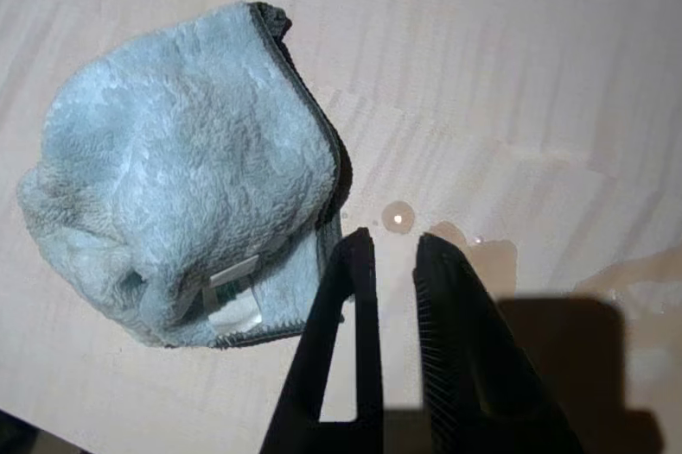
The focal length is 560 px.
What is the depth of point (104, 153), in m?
0.208
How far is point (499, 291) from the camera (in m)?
0.242
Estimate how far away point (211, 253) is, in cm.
20.4
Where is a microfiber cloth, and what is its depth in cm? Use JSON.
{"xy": [177, 187], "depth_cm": 19.8}
